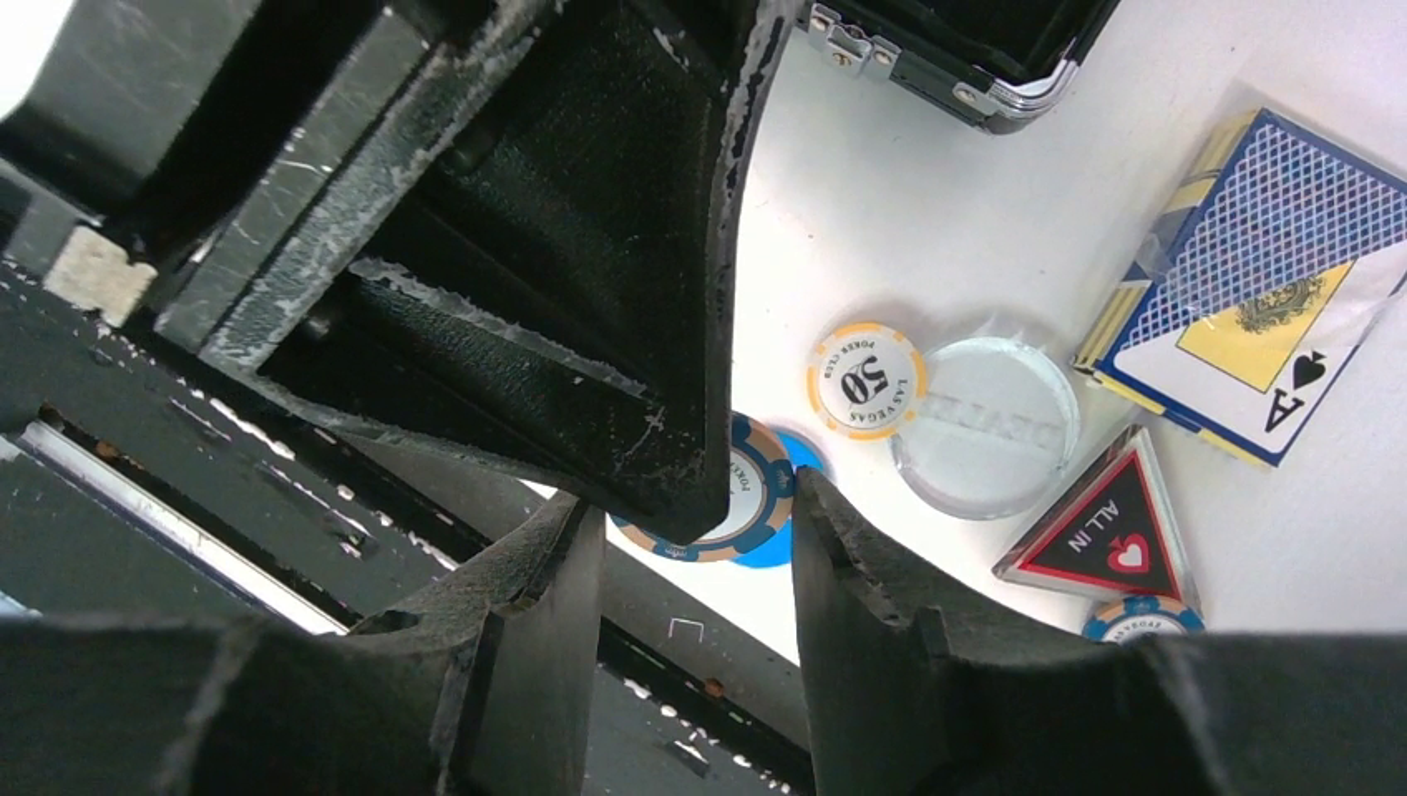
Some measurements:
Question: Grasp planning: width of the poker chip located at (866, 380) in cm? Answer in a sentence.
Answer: To fit around the poker chip located at (866, 380), the fingers should spread 3.9 centimeters.

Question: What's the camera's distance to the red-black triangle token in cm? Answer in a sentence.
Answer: The scene depth at the red-black triangle token is 24.4 centimeters.

